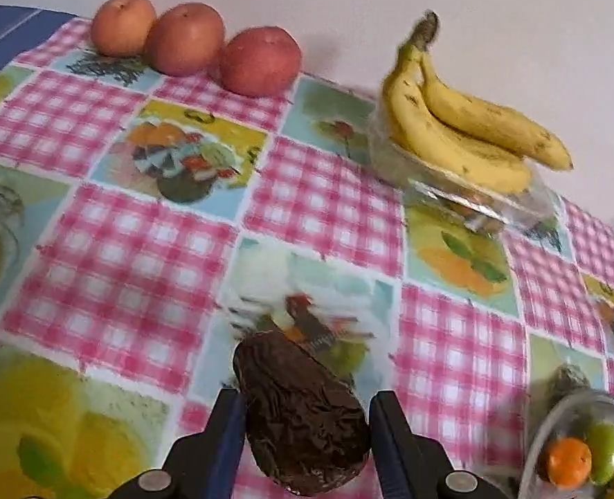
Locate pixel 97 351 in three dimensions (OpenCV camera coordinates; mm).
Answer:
(-119, 56, 215)

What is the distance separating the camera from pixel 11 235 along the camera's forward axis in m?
0.235

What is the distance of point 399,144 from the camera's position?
12.97 inches

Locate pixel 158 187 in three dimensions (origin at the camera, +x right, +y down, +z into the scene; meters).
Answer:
(-0.106, -0.046, 0.291)

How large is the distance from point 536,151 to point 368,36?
214 mm

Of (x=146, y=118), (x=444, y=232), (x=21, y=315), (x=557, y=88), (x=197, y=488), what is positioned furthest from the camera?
(x=557, y=88)

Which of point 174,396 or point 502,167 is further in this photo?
point 502,167

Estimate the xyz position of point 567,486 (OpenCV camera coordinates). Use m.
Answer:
(0.196, 0.170, 0.235)

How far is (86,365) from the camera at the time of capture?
0.208 meters

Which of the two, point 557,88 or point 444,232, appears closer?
point 444,232

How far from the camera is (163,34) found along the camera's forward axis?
0.352 meters

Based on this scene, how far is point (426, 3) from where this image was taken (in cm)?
37.8

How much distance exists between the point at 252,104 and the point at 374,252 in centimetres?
19.2

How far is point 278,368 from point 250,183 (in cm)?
21.5

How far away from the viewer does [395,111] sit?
0.319 meters

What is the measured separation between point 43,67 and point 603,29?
1.928ft

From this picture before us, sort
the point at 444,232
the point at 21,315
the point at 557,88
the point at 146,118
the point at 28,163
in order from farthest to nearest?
1. the point at 557,88
2. the point at 444,232
3. the point at 146,118
4. the point at 28,163
5. the point at 21,315

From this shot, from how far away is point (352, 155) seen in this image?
1.293 ft

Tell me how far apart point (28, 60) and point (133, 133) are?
17.9 centimetres

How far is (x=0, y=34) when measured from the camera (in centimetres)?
36.0

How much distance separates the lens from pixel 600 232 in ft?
1.581

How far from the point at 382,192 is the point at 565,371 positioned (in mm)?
229

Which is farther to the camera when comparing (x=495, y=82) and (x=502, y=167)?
(x=495, y=82)
